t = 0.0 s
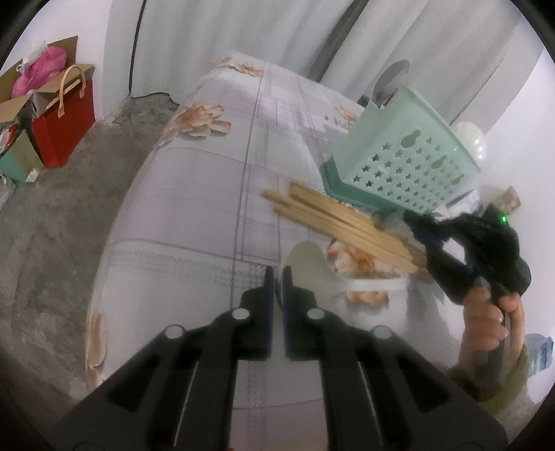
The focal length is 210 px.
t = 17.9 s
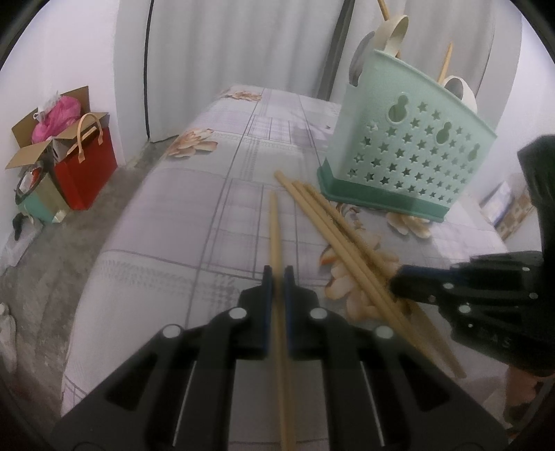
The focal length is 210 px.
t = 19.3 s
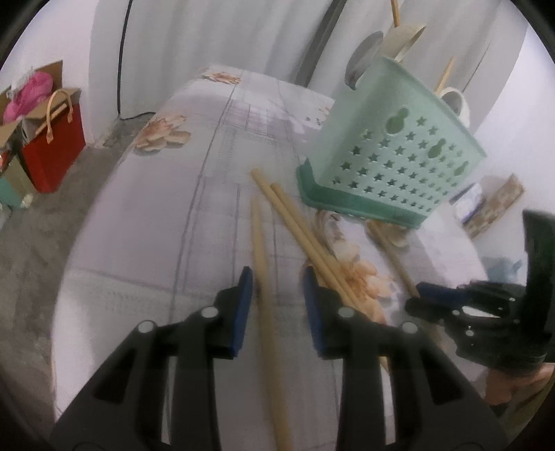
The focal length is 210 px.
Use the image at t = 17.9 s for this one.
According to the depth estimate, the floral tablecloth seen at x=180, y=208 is 15.4 cm from the camera.
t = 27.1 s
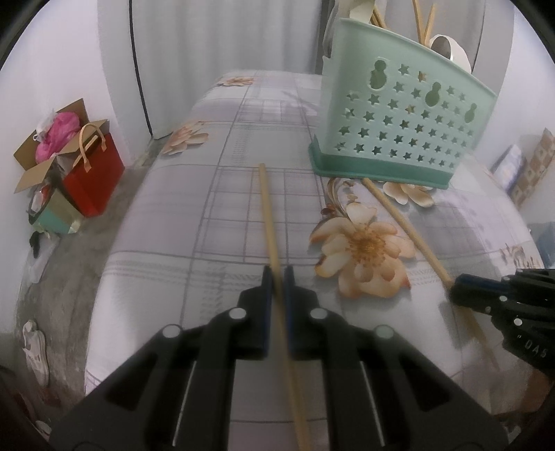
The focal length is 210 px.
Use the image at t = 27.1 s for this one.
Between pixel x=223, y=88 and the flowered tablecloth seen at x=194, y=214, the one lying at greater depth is pixel x=223, y=88.
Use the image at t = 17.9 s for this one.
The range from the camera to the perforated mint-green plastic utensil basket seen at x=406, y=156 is 16.4 cm.
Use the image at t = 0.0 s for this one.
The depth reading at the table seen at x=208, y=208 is 15.7 cm.
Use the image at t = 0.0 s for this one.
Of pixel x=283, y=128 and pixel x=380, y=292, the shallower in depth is pixel x=380, y=292.
